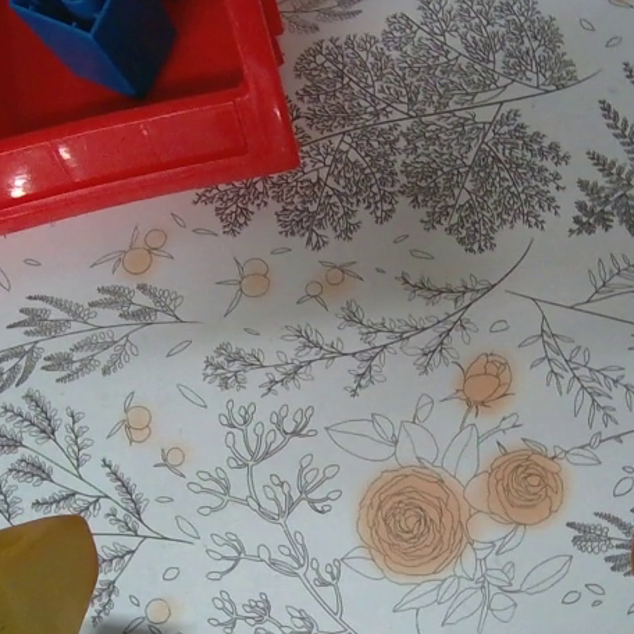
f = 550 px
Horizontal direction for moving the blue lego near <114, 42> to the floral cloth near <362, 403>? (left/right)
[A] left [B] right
B
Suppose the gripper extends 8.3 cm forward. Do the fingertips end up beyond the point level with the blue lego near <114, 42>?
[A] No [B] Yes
A
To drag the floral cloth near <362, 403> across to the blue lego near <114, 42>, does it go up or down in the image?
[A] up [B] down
A
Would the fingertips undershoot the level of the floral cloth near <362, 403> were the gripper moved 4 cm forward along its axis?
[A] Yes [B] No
A
